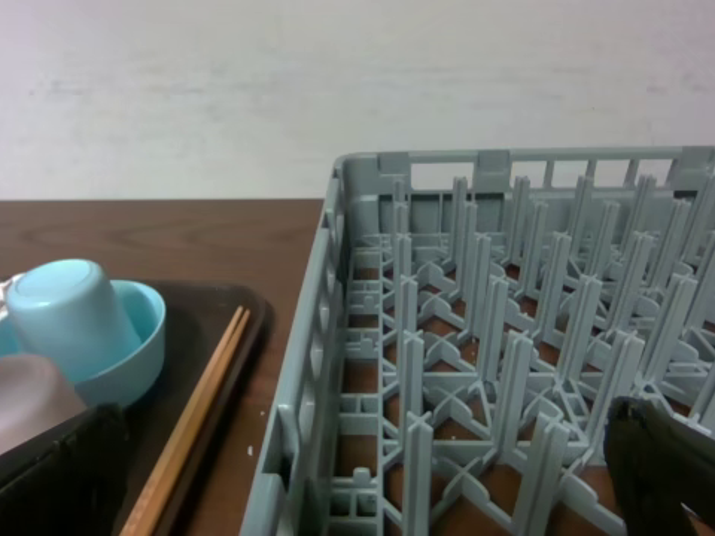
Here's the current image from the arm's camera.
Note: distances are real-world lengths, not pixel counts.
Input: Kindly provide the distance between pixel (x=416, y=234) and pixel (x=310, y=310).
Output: About 0.241 m.
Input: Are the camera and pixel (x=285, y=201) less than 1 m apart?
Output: Yes.
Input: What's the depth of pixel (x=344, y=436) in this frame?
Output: About 0.287 m.
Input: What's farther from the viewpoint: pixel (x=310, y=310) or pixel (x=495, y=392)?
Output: Pixel (x=495, y=392).
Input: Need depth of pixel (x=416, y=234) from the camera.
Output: About 0.463 m.
